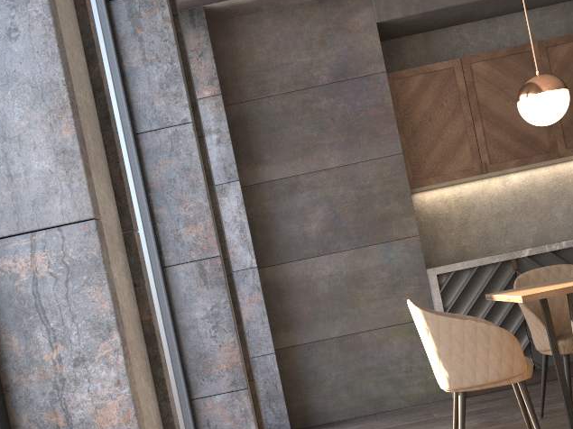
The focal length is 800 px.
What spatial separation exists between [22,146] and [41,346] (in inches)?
16.0

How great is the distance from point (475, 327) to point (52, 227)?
228 cm

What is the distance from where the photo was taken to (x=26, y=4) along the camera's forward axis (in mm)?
1677

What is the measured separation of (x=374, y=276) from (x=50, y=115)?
4.26 m

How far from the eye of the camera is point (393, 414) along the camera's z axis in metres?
5.47

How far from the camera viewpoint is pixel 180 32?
3.97 m

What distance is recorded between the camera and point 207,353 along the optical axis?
3495 millimetres

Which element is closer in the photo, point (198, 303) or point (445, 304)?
point (198, 303)

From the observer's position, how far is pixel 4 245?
64.3 inches

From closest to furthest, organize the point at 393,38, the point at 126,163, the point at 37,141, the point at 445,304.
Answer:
the point at 37,141 < the point at 126,163 < the point at 445,304 < the point at 393,38

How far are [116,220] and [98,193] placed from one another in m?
0.13

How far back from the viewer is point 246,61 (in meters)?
5.91

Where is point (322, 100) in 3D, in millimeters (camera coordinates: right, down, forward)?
(261, -810, 5852)

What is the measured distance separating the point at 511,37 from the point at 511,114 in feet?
2.46

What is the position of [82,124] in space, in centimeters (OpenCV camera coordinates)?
(-46, -20, 183)

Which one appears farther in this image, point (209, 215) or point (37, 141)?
point (209, 215)

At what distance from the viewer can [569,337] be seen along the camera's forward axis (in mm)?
4044

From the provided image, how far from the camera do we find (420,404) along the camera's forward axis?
561cm

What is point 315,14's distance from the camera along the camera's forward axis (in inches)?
233

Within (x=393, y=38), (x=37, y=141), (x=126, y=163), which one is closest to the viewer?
(x=37, y=141)

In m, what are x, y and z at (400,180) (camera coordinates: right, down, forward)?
(0.82, -0.24, 5.77)

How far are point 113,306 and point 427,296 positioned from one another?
431cm

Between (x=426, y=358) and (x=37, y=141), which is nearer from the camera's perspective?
(x=37, y=141)
